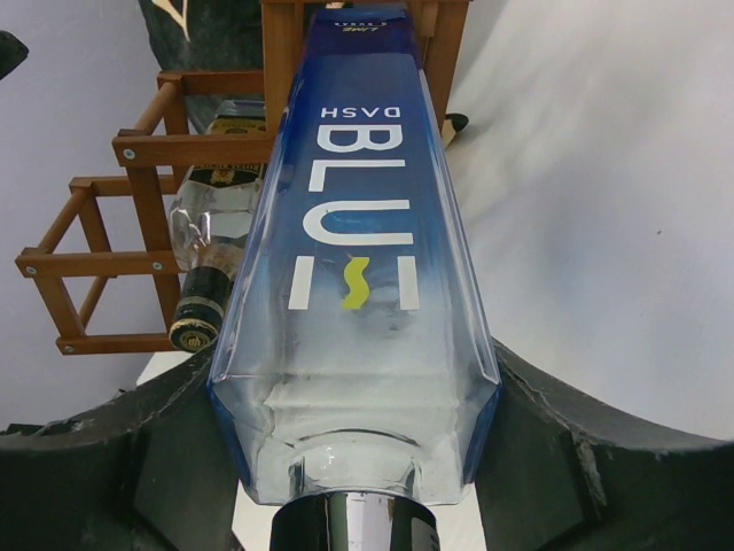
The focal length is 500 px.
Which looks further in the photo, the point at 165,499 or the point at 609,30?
the point at 609,30

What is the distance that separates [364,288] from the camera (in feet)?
0.374

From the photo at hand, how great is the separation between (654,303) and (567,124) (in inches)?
7.37

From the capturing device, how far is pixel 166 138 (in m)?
0.340

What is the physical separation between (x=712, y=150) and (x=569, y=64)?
184 millimetres

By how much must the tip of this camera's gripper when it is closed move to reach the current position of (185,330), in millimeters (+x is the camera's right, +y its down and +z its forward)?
(-105, 15, 144)

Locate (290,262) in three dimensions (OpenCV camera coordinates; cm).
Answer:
(-1.9, -0.3, 12.1)

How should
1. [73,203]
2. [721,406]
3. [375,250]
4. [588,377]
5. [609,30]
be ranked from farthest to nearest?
1. [73,203]
2. [609,30]
3. [588,377]
4. [721,406]
5. [375,250]

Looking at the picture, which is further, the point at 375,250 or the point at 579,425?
the point at 375,250

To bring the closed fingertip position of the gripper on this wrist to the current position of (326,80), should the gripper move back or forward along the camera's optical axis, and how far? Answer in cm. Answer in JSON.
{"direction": "forward", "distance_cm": 6.0}

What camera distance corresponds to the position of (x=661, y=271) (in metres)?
0.274

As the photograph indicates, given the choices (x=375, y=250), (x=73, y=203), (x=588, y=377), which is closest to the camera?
(x=375, y=250)

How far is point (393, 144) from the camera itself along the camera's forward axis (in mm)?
165

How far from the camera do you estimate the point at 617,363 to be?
0.860 ft

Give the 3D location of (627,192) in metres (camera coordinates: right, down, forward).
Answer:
(0.167, -0.053, 0.318)

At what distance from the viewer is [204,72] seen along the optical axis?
1.409 feet

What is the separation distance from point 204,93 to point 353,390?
41.7 cm

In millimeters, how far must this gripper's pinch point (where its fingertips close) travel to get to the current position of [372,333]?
46

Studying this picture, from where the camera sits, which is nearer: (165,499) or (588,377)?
(165,499)

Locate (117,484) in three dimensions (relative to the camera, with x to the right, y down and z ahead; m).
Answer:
(-0.032, 0.027, 0.064)

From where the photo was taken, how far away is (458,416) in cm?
9.8

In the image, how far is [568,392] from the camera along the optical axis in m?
0.092

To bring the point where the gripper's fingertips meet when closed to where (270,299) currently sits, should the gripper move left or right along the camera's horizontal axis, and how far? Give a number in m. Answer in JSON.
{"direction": "left", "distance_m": 0.019}

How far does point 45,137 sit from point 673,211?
2.486ft

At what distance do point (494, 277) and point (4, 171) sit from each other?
26.38 inches

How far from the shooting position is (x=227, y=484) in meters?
0.112

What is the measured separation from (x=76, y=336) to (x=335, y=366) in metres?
0.465
